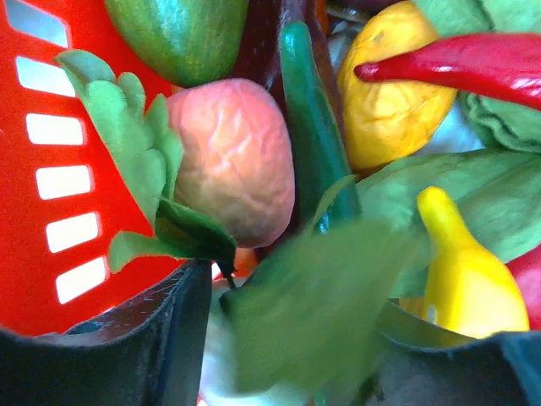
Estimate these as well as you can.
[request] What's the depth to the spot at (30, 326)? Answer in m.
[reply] It's 0.097 meters away.
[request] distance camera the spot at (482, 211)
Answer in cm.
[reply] 15.8 centimeters.
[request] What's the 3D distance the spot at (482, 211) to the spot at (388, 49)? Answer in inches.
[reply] Best guess: 3.2 inches.
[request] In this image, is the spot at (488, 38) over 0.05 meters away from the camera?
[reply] yes
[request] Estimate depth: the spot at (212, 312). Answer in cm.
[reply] About 12.9 centimeters.
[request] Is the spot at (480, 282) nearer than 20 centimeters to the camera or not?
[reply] yes
